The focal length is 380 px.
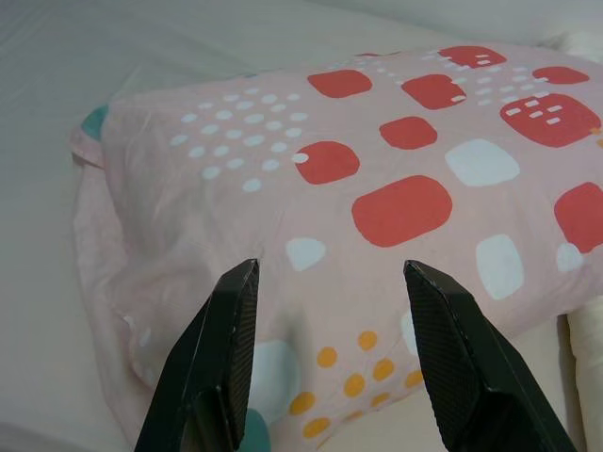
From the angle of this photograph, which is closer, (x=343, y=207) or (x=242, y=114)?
(x=343, y=207)

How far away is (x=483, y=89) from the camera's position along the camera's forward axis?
34.5cm

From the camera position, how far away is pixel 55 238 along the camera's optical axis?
41.4 cm

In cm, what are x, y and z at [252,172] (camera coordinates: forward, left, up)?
(28.3, 3.4, 3.6)

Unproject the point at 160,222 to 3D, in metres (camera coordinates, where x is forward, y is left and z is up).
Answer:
(0.279, 0.101, 0.000)

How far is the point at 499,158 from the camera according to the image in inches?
11.49

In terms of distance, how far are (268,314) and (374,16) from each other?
77.7cm

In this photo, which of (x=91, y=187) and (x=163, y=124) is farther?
(x=91, y=187)

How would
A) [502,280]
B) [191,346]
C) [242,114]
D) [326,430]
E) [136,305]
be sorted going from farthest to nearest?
[242,114], [136,305], [502,280], [326,430], [191,346]

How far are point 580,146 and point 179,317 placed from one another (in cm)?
33.5

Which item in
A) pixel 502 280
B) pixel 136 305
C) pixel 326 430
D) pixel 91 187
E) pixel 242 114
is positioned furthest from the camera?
pixel 91 187

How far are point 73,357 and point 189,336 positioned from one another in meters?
0.32

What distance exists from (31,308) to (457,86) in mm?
451

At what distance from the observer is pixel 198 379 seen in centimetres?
6.8

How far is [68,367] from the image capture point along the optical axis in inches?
12.95

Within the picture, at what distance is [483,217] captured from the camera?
0.871 feet

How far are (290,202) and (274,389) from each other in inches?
4.68

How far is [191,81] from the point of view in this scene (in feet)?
1.99

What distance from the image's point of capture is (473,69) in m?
0.37

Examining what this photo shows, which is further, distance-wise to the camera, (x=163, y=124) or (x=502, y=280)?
(x=163, y=124)

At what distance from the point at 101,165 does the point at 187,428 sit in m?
0.39

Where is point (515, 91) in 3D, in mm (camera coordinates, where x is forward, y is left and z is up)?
(344, -198, 119)

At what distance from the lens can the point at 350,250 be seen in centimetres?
24.8
